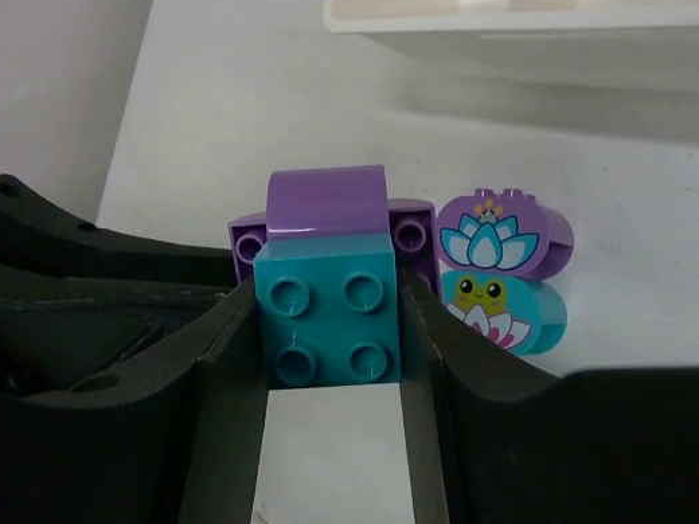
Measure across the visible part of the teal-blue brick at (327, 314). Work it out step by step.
Physical size ≈ 3.3 cm
Endpoints: (322, 238), (332, 384)
Size in pixels = √((332 - 322)² + (384 - 238)²) = 146 px
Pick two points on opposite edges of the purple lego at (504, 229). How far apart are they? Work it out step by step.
Physical size ≈ 4.1 cm
Endpoints: (499, 273), (510, 190)
Size in pixels = √((510 - 499)² + (273 - 190)²) = 84 px
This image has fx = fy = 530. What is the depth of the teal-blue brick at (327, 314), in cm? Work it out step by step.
Distance from the camera = focal length × physical size / size in pixels = 530 × 3.3 / 146 = 12.0 cm
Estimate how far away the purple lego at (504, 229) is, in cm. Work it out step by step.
Distance from the camera = focal length × physical size / size in pixels = 530 × 4.1 / 84 = 25.9 cm
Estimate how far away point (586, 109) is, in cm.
26.9
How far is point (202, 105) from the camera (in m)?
0.52
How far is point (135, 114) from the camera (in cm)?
62.7
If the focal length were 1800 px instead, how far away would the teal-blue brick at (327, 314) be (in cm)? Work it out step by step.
Distance from the camera = focal length × physical size / size in pixels = 1800 × 3.3 / 146 = 40.7 cm
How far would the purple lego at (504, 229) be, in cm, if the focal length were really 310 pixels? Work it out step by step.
Distance from the camera = focal length × physical size / size in pixels = 310 × 4.1 / 84 = 15.1 cm
